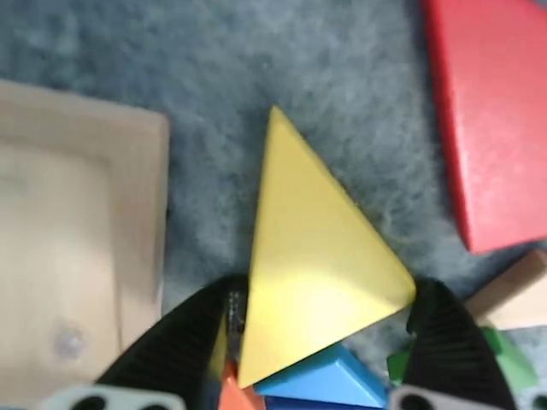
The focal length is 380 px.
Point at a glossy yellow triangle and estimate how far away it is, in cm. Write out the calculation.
Location: (303, 248)
Endpoints: (252, 246), (403, 264)
Apparent size = √((403 − 252)² + (264 − 246)²) = 152 px
True size ≈ 4.0 cm
Distance = focal length × true size / apparent size = 380 × 4.0 / 152 = 10.0 cm
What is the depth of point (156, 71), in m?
0.080
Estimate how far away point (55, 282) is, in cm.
11.5
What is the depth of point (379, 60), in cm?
7.8
